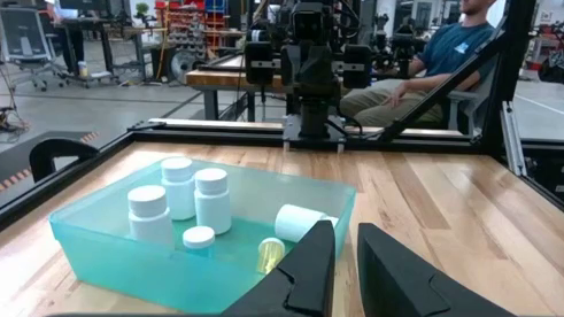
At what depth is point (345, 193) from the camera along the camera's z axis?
427 millimetres

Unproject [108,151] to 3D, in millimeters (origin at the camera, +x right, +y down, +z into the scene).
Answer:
(-318, -13, 716)

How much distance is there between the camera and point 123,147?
0.764 metres

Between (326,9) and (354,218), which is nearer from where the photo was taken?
(354,218)

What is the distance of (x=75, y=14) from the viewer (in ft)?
14.550

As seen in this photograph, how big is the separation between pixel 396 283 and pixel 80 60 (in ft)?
18.163

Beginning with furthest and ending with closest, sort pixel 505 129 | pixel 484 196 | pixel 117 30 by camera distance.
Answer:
pixel 117 30 → pixel 505 129 → pixel 484 196

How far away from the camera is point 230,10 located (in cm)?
426.7

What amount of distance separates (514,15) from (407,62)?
104.8 centimetres

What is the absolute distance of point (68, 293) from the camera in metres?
0.364

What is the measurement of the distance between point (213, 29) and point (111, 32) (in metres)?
1.371

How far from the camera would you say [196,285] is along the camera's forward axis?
1.040 feet

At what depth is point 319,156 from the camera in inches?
28.83

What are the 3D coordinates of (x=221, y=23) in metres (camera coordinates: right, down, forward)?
(-0.660, -1.492, 4.271)

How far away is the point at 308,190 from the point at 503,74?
482 millimetres

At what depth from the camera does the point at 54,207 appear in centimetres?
53.5

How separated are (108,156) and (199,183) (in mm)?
355

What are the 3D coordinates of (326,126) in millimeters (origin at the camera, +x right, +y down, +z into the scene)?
(93, -64, 760)

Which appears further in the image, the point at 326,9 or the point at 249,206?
the point at 326,9

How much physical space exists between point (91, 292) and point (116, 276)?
1.39 inches

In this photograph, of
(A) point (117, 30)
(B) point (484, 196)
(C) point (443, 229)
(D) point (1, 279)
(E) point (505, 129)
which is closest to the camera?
(D) point (1, 279)

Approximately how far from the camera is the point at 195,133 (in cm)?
80.9

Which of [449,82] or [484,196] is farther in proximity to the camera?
[449,82]
